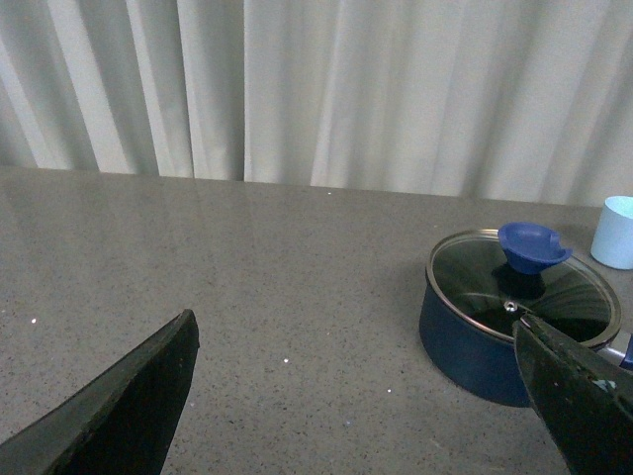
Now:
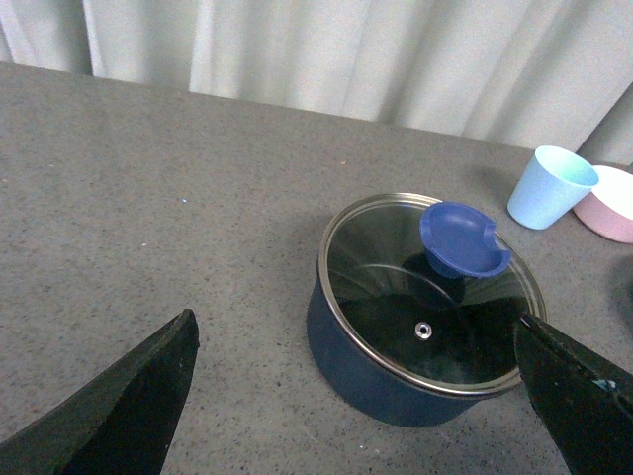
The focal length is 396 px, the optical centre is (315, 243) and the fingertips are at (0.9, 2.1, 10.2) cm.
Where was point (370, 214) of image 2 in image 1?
[461, 247]
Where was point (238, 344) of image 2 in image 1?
[368, 345]
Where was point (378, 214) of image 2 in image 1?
[467, 246]
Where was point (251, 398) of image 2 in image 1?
[383, 379]
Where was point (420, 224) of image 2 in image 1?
[499, 236]
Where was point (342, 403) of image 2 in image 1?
[455, 387]
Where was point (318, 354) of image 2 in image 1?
[431, 348]
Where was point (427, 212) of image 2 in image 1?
[503, 228]
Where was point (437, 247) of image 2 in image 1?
[512, 246]
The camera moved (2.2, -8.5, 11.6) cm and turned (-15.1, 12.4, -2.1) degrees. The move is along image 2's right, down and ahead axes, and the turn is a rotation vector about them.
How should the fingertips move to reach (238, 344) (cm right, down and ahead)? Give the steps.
Match in image 1: (368, 345)
Lens distortion: small
Without the rotation = (368, 345) rotated by (15.1, -12.4, 2.1) degrees = (279, 238)
Disparity in y = 238 - 344 = -106 px
Pixels from centre = 238 - 243 = -5 px
Depth = (focal length * move down - pixels from centre * move ahead) / disparity = (396 * (-8.5) - (-5) * 11.6) / (-106) = (-3366 - (-58)) / (-106) = -3308 / (-106) = 31.2 cm
Right of the camera = (x - centre x) * depth / focal length = (238 - 315) * 31.2 / 396 = -6.1 cm
Down from the camera = (y - centre y) * depth / focal length = (344 - 243) * 31.2 / 396 = 8.0 cm
From the fingertips = (right, down, depth) - fingertips = (-6.1, 8.0, 31.2) - (0.9, 2.1, 10.2) = (-7.0, 5.9, 21.0) cm
Between the fingers? no
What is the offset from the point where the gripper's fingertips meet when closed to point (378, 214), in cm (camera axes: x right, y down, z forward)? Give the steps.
Match in image 1: (467, 246)
Lens distortion: small
Without the rotation = (467, 246) rotated by (15.1, -12.4, 2.1) degrees = (379, 146)
Disparity in y = 146 - 214 = -68 px
Pixels from centre = 146 - 243 = -97 px
Depth = (focal length * move down - pixels from centre * move ahead) / disparity = (396 * (-8.5) - (-97) * 11.6) / (-68) = (-3366 - (-1125.2)) / (-68) = -2240.8 / (-68) = 33.0 cm
Right of the camera = (x - centre x) * depth / focal length = (378 - 315) * 33.0 / 396 = 5.2 cm
Down from the camera = (y - centre y) * depth / focal length = (214 - 243) * 33.0 / 396 = -2.4 cm
From the fingertips = (right, down, depth) - fingertips = (5.2, -2.4, 33.0) - (0.9, 2.1, 10.2) = (4.3, -4.5, 22.8) cm
Between the fingers? no
